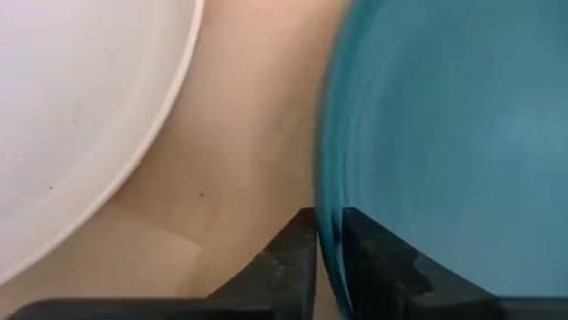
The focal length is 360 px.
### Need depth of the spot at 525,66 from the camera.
around 13.7 centimeters

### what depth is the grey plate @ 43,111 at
around 9.6 centimeters

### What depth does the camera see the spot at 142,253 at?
around 10.5 centimeters

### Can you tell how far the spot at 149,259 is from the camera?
around 10.6 centimeters

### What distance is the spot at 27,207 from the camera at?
around 9.6 centimeters

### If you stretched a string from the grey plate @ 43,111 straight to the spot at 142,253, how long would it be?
around 4.6 centimeters

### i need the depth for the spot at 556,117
around 14.3 centimeters

